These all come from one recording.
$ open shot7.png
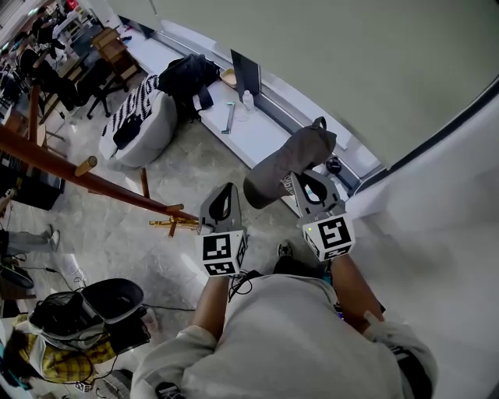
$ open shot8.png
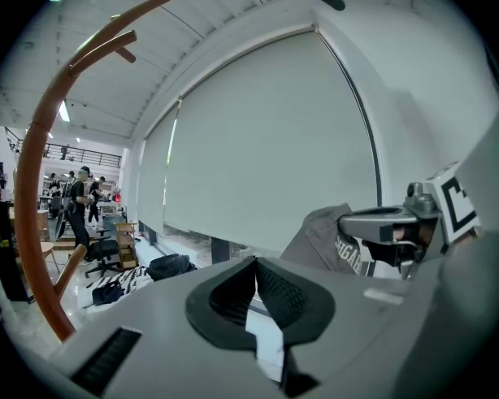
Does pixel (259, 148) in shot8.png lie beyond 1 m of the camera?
No.
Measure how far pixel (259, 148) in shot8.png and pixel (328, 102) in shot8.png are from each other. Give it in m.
0.421 m.
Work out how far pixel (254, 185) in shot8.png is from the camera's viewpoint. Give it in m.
0.634 m.
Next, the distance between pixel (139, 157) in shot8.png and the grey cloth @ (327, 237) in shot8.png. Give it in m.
3.340 m.
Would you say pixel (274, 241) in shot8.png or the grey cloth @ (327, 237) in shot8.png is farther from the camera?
Pixel (274, 241) in shot8.png.
